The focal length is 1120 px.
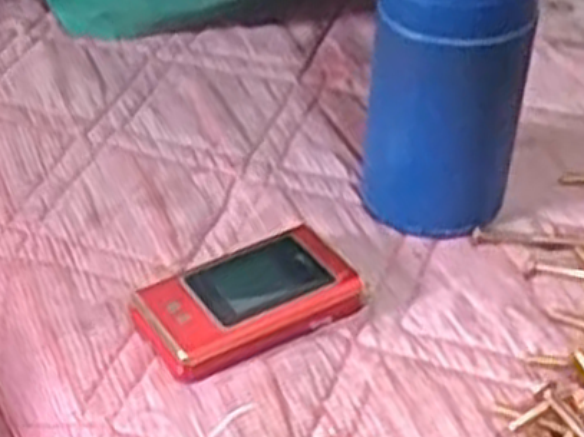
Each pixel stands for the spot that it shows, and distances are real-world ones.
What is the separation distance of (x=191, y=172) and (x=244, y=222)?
0.05 metres

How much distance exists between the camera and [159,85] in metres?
0.70

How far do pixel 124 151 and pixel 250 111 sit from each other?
86 mm

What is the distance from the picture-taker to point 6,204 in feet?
1.98

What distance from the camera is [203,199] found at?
24.16 inches

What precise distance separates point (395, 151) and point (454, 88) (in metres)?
0.05

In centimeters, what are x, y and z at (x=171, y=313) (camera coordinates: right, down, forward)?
(-5.6, 4.4, 52.0)

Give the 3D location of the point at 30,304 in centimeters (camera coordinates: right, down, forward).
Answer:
(-13.1, 4.3, 55.3)

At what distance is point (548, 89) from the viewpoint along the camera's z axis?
0.71 m

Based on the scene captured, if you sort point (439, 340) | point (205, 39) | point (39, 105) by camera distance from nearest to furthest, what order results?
point (439, 340)
point (39, 105)
point (205, 39)

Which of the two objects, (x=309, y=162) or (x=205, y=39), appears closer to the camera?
(x=309, y=162)

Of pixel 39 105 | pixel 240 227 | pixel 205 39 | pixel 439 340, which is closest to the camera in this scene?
pixel 439 340

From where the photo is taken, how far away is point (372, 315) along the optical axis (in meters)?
0.55

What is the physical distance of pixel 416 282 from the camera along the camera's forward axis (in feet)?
1.87

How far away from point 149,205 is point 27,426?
13.9 centimetres

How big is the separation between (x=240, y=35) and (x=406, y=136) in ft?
0.73

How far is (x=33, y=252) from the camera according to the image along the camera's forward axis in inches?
22.69

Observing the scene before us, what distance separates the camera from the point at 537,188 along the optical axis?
2.073 feet

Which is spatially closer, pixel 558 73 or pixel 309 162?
pixel 309 162

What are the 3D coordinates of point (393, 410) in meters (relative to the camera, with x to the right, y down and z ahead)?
(0.044, 0.084, 0.500)

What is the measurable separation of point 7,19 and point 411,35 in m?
0.34

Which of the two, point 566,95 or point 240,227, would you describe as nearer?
point 240,227

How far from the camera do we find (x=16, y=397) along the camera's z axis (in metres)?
0.55
